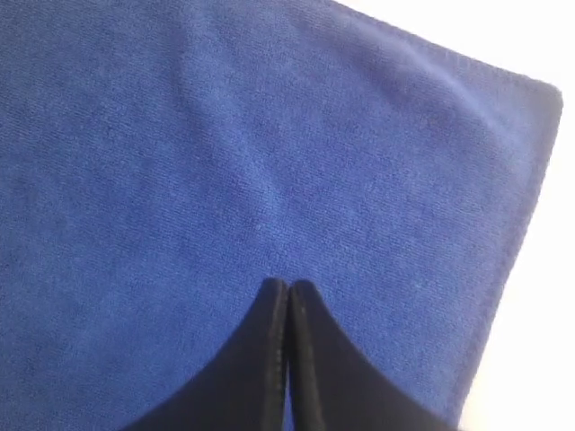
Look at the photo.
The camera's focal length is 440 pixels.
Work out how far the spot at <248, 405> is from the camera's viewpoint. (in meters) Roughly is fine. 0.06m.
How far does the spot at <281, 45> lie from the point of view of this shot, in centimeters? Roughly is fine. The spot at <281, 45> sits about 19cm away.
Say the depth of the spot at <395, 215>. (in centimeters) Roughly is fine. That's 19cm.
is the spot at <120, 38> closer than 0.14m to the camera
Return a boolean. False
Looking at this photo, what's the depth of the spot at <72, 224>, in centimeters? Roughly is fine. Roughly 18cm from the viewpoint.
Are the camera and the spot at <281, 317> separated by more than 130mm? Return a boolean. False
